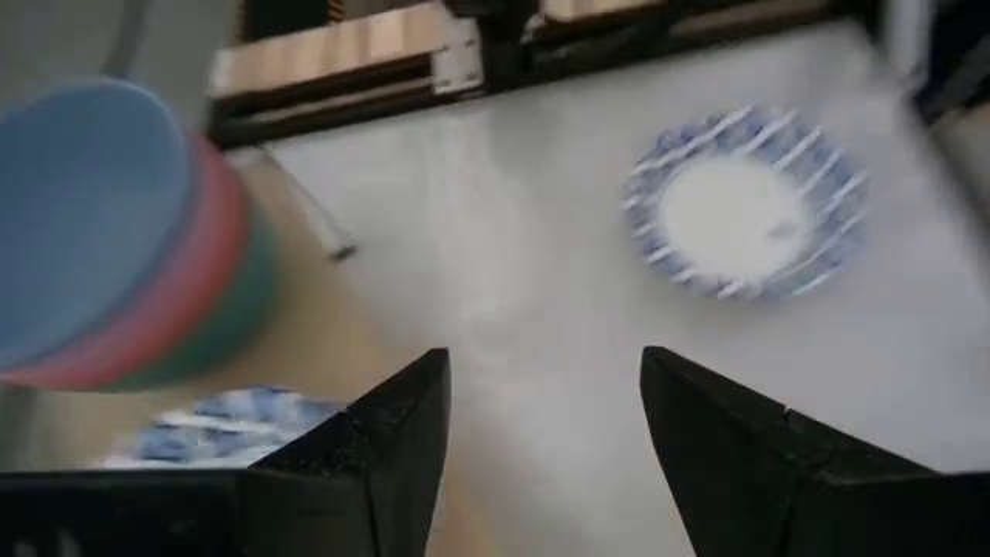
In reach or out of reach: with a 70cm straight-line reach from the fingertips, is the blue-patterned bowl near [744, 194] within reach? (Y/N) Y
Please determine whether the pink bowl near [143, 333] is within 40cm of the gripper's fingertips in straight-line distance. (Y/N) Y
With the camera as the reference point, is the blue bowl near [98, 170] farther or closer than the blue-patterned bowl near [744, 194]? Closer
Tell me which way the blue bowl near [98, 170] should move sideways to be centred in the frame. Right
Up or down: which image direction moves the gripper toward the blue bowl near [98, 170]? Up
